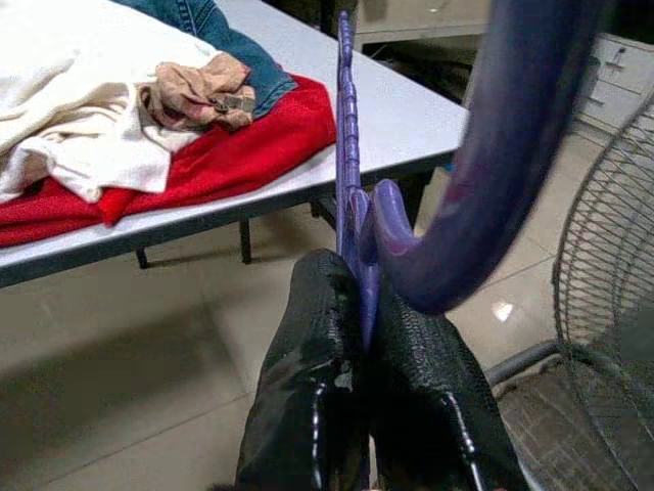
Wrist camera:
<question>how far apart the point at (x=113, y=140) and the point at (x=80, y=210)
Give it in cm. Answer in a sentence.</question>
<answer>The distance is about 5.6 cm.</answer>
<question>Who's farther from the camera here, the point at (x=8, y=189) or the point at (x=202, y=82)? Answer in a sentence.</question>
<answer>I'd go with the point at (x=202, y=82).</answer>
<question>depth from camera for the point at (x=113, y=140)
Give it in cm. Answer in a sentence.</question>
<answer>It's about 28.8 cm away.</answer>
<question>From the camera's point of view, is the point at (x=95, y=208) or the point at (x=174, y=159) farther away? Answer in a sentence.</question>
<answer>The farther one is the point at (x=174, y=159).</answer>
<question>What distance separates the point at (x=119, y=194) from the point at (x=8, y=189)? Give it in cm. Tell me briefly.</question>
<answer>Around 6.9 cm, point to point.</answer>
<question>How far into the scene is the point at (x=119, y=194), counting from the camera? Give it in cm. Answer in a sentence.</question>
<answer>I'd say 27.5 cm.</answer>
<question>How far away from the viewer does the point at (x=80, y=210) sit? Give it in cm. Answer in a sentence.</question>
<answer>It's roughly 26.6 cm from the lens.</answer>
